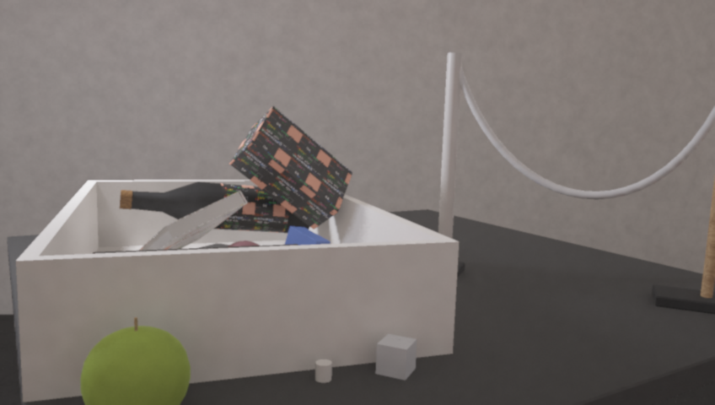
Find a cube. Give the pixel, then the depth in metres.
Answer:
[395, 356], 0.554 metres

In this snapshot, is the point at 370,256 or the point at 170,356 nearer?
the point at 170,356

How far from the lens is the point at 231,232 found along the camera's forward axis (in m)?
1.113

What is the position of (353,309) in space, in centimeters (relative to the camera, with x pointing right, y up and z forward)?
(-0.4, -10.4, 57.5)

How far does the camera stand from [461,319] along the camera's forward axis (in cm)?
72.9

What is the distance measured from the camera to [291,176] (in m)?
0.867

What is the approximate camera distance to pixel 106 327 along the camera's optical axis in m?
0.501

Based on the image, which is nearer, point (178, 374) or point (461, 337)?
point (178, 374)

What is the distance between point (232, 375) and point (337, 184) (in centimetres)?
43.3

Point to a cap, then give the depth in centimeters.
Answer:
[323,370], 53.9 centimeters

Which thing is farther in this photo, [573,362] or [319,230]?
[319,230]

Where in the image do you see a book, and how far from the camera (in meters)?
(195, 224), 0.768 meters

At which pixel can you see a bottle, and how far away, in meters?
[206, 193], 0.932 meters

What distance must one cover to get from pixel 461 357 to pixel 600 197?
37.5 cm

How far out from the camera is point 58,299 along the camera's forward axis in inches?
19.11

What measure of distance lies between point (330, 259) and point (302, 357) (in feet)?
0.322

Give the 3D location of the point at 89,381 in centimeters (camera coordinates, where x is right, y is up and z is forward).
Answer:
(-19.4, -13.0, 42.7)

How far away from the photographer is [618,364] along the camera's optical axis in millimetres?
604

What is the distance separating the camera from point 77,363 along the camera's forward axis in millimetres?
497

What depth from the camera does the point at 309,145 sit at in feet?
3.027

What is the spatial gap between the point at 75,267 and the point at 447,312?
0.355 metres
